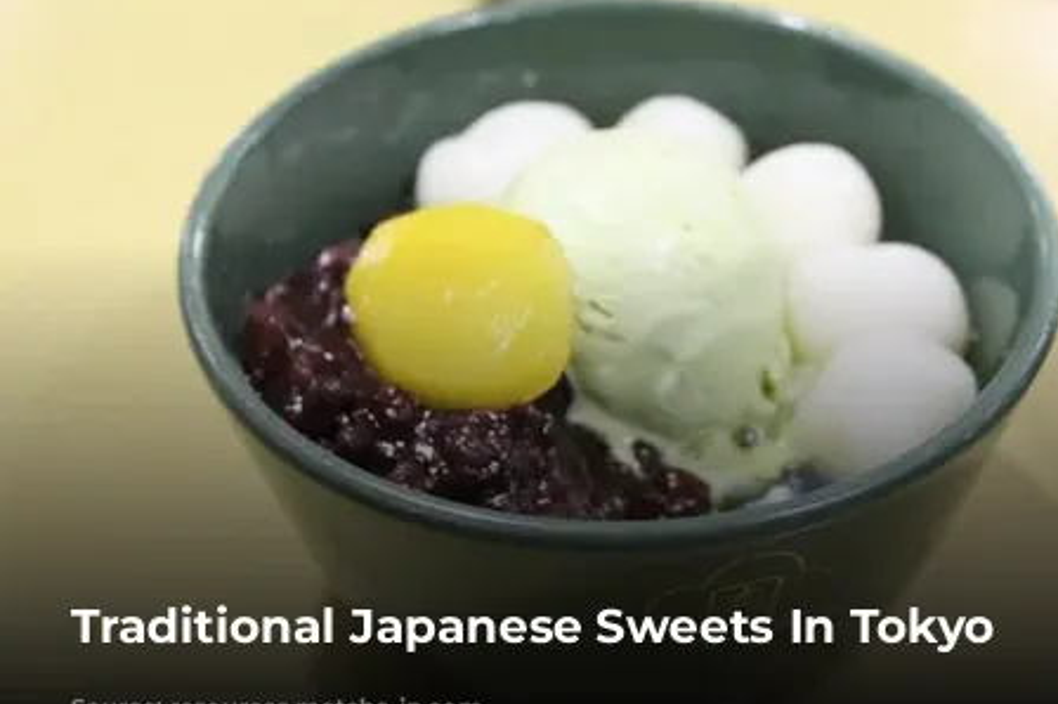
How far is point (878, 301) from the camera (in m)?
0.25
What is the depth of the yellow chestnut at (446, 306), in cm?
22.8
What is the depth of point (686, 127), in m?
0.28
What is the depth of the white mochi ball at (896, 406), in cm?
23.3
